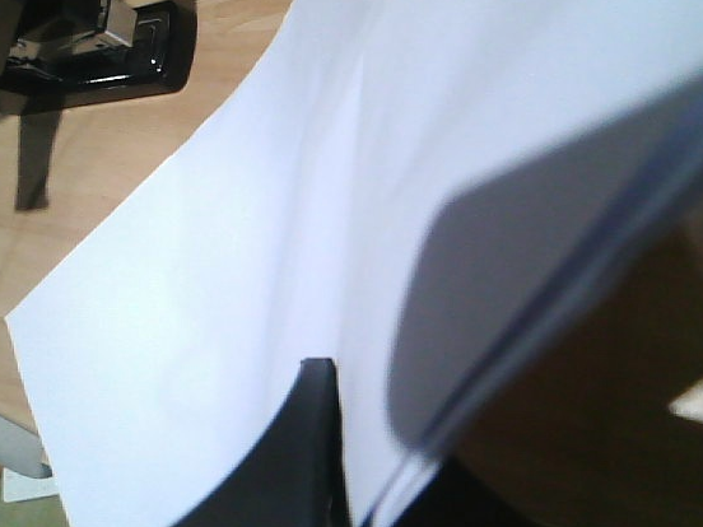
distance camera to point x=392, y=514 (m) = 0.068
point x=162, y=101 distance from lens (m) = 0.285
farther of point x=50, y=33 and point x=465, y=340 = point x=50, y=33
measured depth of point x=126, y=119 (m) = 0.298
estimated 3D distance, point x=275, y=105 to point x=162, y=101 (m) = 0.061
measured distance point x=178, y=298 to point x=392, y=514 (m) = 0.214
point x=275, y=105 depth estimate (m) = 0.260
